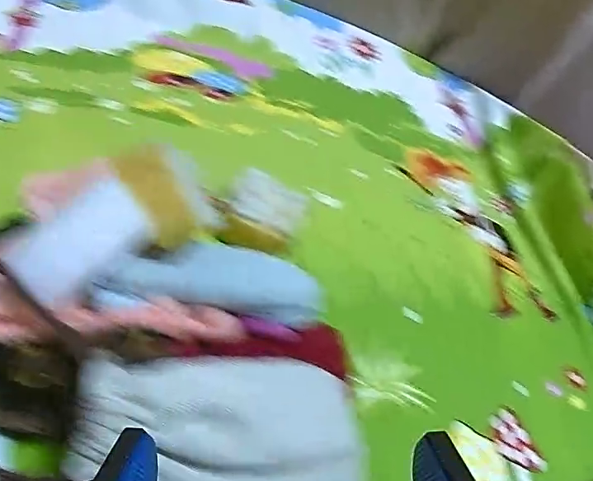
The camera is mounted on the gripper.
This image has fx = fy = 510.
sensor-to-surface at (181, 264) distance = 23cm
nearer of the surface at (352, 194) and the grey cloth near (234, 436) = the grey cloth near (234, 436)
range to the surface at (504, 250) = 54cm
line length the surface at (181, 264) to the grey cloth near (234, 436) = 8cm
